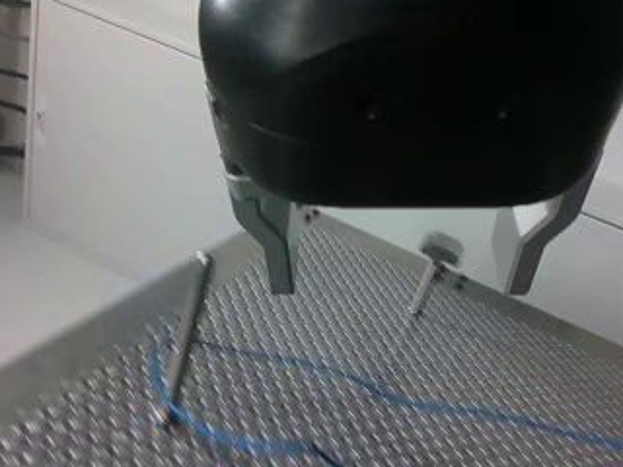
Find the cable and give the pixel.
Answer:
(382, 395)

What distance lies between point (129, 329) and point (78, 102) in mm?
1239

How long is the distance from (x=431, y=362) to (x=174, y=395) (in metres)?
0.290

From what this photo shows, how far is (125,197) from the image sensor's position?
1670 mm

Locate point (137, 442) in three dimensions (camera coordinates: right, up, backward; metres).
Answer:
(-0.129, -0.156, -0.447)

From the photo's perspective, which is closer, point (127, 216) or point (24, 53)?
point (127, 216)

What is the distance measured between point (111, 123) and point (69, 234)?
0.403m

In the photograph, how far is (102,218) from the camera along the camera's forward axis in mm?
1730

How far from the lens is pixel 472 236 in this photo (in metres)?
1.266

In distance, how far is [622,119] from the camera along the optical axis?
1.275 metres

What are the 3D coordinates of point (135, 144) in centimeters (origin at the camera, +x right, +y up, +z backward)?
(-45.8, 23.1, -159.6)

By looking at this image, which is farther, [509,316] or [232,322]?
[509,316]

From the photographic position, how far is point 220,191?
153.5 centimetres

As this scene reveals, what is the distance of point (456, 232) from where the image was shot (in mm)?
1277

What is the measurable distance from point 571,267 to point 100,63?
4.065 feet

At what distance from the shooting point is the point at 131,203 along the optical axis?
1.668 metres

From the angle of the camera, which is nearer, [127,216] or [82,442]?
[82,442]

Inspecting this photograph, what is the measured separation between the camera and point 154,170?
1599 mm
